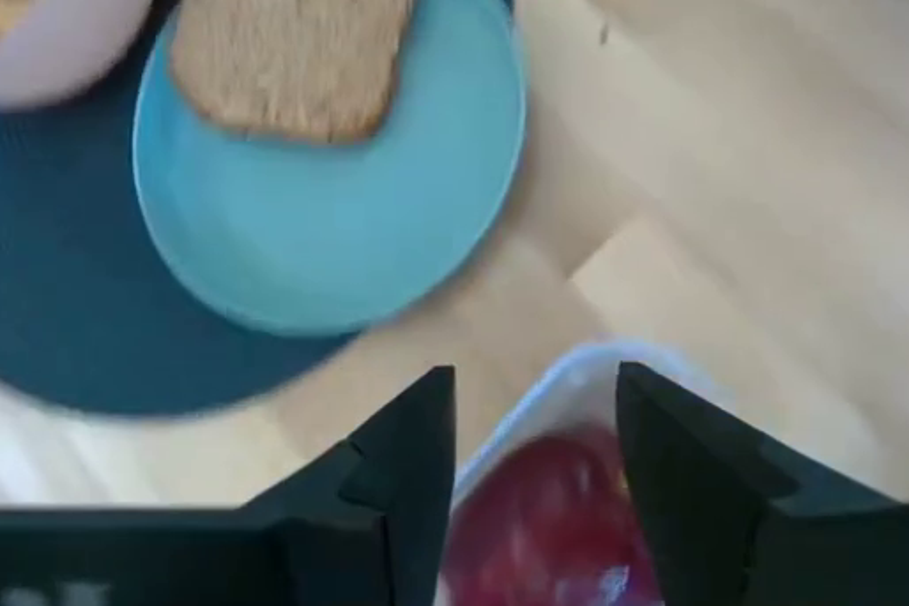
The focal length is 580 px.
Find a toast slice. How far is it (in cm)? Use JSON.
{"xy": [287, 43], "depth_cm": 25.8}
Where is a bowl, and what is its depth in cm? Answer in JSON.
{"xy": [53, 55], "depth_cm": 24.5}
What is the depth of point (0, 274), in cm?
31.0
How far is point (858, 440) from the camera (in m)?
0.216
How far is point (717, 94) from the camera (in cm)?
24.1
